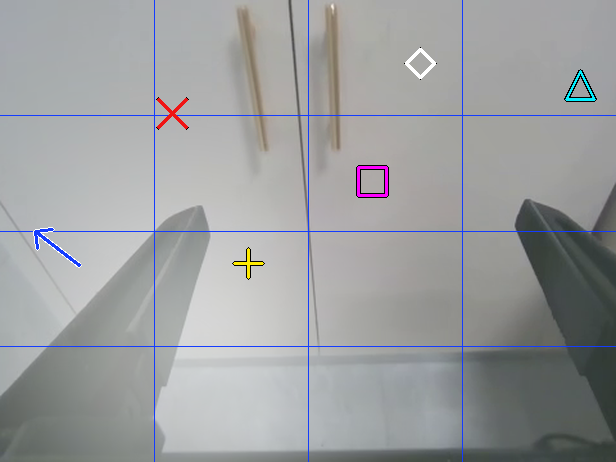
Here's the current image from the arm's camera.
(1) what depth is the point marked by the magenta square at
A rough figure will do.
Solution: 19 inches
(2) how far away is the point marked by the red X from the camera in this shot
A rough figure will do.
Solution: 17 inches
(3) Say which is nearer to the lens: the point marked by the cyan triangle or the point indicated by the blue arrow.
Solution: The point marked by the cyan triangle
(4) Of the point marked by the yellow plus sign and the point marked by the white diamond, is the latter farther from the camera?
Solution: No
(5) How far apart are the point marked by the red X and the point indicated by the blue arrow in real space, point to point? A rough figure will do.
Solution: 10 inches
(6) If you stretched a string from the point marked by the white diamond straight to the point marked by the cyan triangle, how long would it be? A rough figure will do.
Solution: 7 inches
